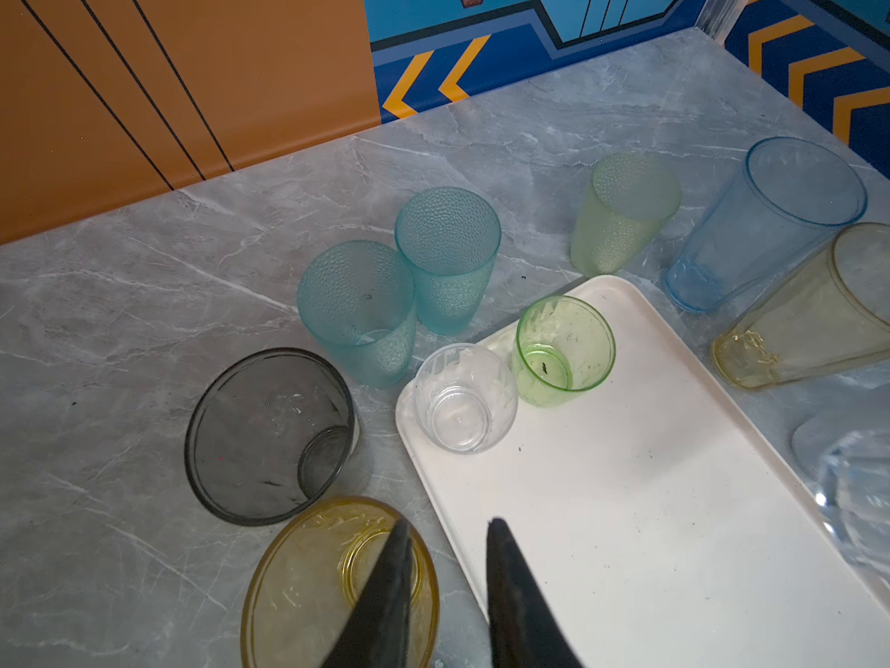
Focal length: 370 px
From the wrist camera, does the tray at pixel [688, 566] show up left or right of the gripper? Right
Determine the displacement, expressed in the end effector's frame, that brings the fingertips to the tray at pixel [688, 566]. Right by 18.6 centimeters, down by 19.7 centimeters, forward by 11.8 centimeters
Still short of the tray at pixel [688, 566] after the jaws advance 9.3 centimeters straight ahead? Yes
